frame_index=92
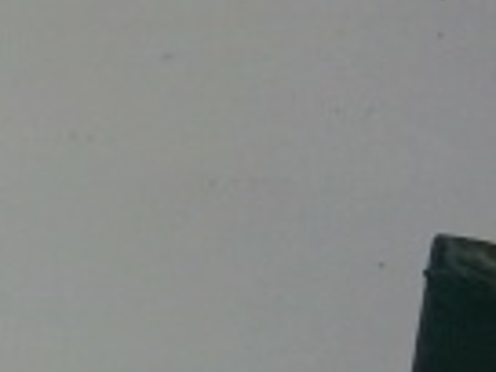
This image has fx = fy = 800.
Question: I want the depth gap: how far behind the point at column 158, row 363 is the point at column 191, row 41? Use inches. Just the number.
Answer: 3.8

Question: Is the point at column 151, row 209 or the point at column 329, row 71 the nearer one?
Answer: point at column 151, row 209

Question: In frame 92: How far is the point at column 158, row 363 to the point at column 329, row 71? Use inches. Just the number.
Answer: 5.1

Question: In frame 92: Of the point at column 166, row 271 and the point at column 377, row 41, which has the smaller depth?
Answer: point at column 166, row 271

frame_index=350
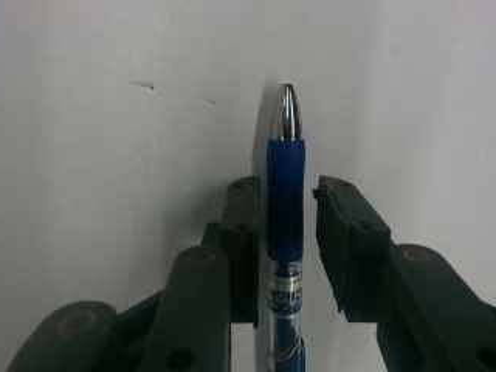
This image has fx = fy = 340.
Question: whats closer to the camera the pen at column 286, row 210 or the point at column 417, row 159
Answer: pen at column 286, row 210

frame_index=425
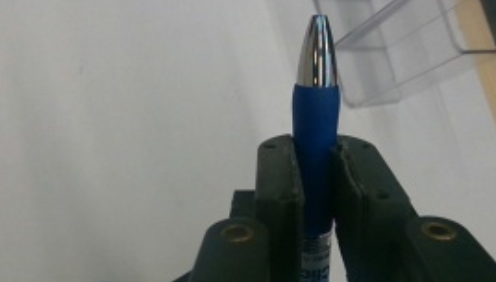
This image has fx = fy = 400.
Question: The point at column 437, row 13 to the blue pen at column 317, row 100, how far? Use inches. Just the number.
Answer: 5.5

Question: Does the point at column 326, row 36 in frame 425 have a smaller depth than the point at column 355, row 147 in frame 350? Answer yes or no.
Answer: yes

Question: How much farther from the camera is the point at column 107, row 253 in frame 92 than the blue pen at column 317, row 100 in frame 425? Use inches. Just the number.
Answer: 5.4

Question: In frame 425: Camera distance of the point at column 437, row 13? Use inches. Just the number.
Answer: 7.7

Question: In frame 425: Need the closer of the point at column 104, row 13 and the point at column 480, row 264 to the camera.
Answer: point at column 480, row 264

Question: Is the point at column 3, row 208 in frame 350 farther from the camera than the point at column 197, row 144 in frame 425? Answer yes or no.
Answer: no

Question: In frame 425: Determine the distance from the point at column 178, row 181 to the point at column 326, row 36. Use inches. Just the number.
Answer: 5.0

